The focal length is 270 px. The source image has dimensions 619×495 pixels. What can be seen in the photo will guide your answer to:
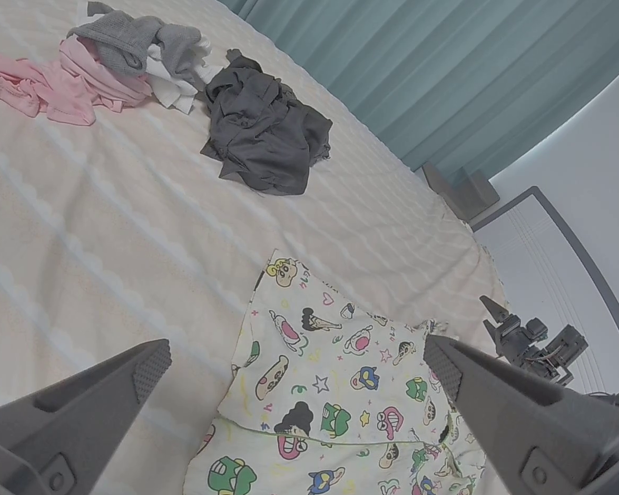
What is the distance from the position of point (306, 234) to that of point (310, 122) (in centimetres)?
24.3

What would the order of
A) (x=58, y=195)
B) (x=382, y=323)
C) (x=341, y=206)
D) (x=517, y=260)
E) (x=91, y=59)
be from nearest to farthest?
(x=58, y=195) < (x=91, y=59) < (x=382, y=323) < (x=341, y=206) < (x=517, y=260)

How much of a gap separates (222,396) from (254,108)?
0.423 meters

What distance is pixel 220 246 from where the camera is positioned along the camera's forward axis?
349mm

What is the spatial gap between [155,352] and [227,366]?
0.707ft

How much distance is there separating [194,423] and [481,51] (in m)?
1.732

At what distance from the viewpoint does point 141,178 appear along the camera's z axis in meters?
0.310

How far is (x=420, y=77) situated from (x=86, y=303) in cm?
158.8

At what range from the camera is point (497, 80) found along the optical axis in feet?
3.704

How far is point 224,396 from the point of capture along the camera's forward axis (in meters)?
0.259

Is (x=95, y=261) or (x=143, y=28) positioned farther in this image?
(x=143, y=28)

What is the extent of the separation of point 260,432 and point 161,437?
10.1 centimetres

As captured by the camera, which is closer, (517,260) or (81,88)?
(81,88)

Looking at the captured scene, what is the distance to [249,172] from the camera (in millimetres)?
433

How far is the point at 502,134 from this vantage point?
52.94 inches

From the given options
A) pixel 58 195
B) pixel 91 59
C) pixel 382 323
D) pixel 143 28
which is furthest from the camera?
pixel 382 323

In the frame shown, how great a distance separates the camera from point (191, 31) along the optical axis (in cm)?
31.9

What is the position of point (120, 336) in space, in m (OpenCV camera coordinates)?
(-0.177, 0.090, 0.221)

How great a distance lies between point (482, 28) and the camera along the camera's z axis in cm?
95.3

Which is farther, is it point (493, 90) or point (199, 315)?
point (493, 90)

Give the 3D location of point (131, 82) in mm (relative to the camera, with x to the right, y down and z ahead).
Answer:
(-265, -239, 308)

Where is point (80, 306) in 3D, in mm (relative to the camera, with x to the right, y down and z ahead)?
(-212, 62, 206)

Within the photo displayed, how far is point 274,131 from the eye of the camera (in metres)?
0.456
